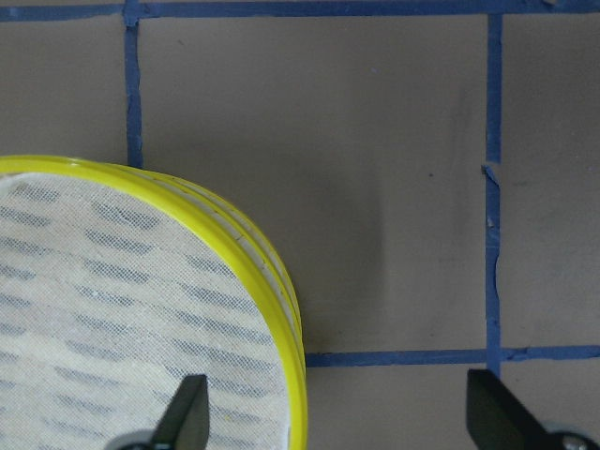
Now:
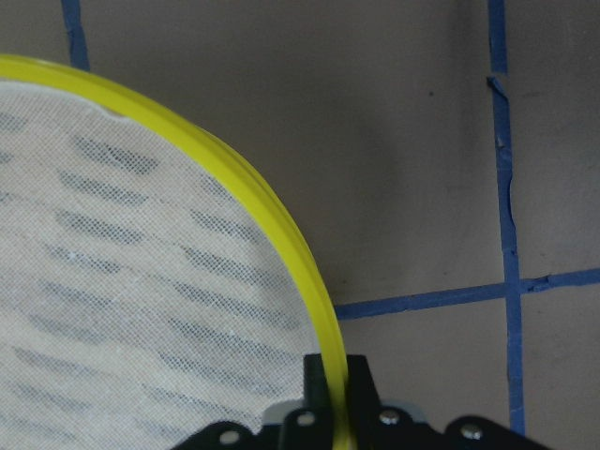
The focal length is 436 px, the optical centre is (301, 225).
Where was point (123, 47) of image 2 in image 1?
[172, 114]
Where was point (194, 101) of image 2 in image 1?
[226, 164]
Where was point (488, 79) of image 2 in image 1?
[483, 167]
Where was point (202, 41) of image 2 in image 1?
[238, 115]
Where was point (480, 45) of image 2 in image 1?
[477, 137]
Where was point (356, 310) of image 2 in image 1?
[348, 359]
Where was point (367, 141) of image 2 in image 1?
[370, 210]
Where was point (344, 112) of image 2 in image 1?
[353, 184]
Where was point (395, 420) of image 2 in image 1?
on the gripper
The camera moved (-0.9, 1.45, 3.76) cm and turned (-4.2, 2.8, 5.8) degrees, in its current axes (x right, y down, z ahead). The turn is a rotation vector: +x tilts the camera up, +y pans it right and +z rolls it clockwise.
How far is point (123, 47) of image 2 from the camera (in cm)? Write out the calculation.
In image 1: (172, 114)
Lens distortion: small
Corrected for the turn = (172, 114) rotated by (4.2, -2.8, -5.8) degrees = (133, 93)
Shift in y = 93 - 47 = 46 px
Pixels from centre = 93 - 225 = -132 px
Depth = (focal length * move down - pixels from centre * move ahead) / shift = (436 * 1.45 - (-132) * 3.76) / 46 = (632.2 - (-496.32)) / 46 = 1128.52 / 46 = 24.5 cm
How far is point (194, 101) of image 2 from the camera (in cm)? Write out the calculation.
In image 1: (226, 164)
Lens distortion: small
Corrected for the turn = (226, 164) rotated by (4.2, -2.8, -5.8) degrees = (195, 139)
Shift in y = 139 - 101 = 38 px
Pixels from centre = 139 - 225 = -86 px
Depth = (focal length * move down - pixels from centre * move ahead) / shift = (436 * 1.45 - (-86) * 3.76) / 38 = (632.2 - (-323.36)) / 38 = 955.56 / 38 = 25.1 cm
